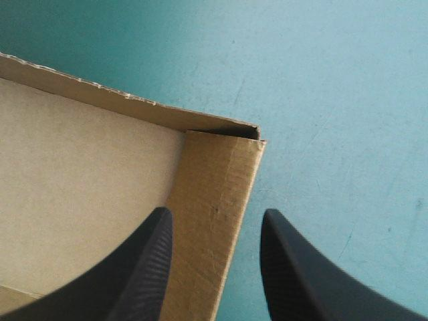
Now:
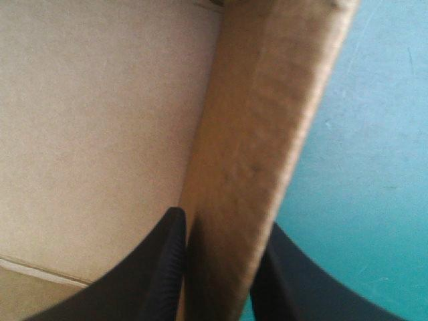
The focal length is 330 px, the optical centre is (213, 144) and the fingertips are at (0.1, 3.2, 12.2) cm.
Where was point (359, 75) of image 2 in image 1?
[293, 192]
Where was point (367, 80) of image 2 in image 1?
[297, 193]
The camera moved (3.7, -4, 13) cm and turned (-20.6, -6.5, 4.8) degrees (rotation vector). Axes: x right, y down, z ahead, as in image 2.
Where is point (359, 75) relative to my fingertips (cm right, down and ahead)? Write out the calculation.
In image 1: (293, 192)
Lens distortion: small
Without the rotation = (293, 192) rotated by (20.6, 6.5, -4.8) degrees = (335, 62)
Parallax in x = 335 - 359 = -24 px
Pixels from centre = 335 - 213 = 122 px
Depth = (focal length · move right - pixels from centre · move ahead) / parallax = (330 · 3.7 - 122 · 13) / (-24) = (1221 - 1586) / (-24) = -365 / (-24) = 15.2 cm
Right of the camera = (x - centre x) · depth / focal length = (359 - 213) · 15.2 / 330 = 6.7 cm
Down from the camera = (y - centre y) · depth / focal length = (75 - 144) · 15.2 / 330 = -3.2 cm
From the fingertips = (right, down, depth) - fingertips = (6.7, -3.2, 15.2) - (0.1, 3.2, 12.2) = (6.6, -6.4, 3.0) cm
Between the fingers? no
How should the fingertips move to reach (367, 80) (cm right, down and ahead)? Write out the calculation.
In image 1: (297, 193)
Lens distortion: small
Without the rotation = (297, 193) rotated by (20.6, 6.5, -4.8) degrees = (339, 63)
Parallax in x = 339 - 367 = -28 px
Pixels from centre = 339 - 213 = 126 px
Depth = (focal length · move right - pixels from centre · move ahead) / parallax = (330 · 3.7 - 126 · 13) / (-28) = (1221 - 1638) / (-28) = -417 / (-28) = 14.9 cm
Right of the camera = (x - centre x) · depth / focal length = (367 - 213) · 14.9 / 330 = 7.0 cm
Down from the camera = (y - centre y) · depth / focal length = (80 - 144) · 14.9 / 330 = -2.9 cm
From the fingertips = (right, down, depth) - fingertips = (7.0, -2.9, 14.9) - (0.1, 3.2, 12.2) = (6.9, -6.1, 2.7) cm
Between the fingers? no
